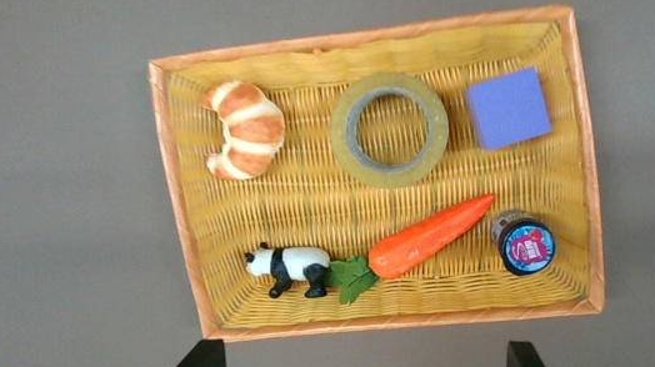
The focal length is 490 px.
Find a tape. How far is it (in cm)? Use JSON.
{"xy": [371, 88], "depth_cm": 45.1}
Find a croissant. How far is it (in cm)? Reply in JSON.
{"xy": [251, 119], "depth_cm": 46.2}
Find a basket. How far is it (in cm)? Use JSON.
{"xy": [305, 201], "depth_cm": 51.9}
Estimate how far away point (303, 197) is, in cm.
51.9
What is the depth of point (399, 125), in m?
0.505
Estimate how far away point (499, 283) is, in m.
0.502
